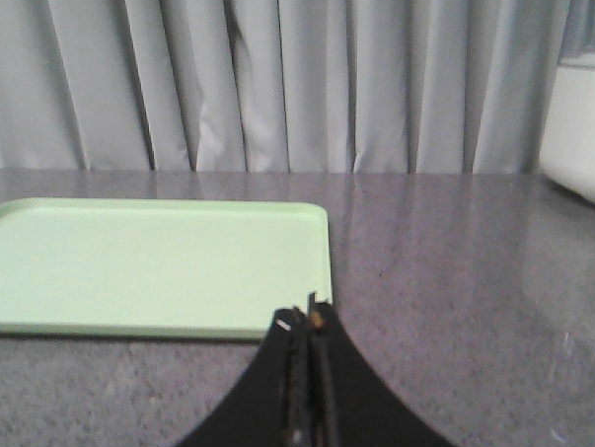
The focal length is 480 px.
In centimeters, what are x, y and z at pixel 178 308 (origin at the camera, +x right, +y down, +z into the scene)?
(-9.1, 6.4, 37.2)

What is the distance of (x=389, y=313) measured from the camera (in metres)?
0.371

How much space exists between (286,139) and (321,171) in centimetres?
7.4

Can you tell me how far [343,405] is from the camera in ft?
0.242

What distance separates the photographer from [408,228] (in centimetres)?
54.0

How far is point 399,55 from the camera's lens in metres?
0.688

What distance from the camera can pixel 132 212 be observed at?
1.880 ft

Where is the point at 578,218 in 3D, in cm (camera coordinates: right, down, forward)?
(32.6, -0.6, 57.0)

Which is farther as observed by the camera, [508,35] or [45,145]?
[45,145]

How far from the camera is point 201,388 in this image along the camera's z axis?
0.960 ft

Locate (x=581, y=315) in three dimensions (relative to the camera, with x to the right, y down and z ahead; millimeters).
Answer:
(212, 68, 369)

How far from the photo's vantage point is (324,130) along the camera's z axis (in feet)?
2.444

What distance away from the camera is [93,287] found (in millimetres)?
401

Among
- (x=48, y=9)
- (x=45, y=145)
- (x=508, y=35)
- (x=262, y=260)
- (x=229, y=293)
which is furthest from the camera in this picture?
(x=45, y=145)

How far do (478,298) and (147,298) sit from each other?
262mm

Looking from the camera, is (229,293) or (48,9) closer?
(229,293)

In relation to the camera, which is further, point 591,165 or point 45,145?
point 45,145

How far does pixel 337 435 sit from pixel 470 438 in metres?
0.225

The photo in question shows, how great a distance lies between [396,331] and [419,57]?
1.569 feet

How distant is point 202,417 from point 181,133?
0.574 metres

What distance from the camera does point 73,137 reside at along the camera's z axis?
0.773 m

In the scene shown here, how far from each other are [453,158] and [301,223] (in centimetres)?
32.8

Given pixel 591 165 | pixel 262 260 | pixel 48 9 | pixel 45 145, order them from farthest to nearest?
pixel 45 145
pixel 48 9
pixel 591 165
pixel 262 260
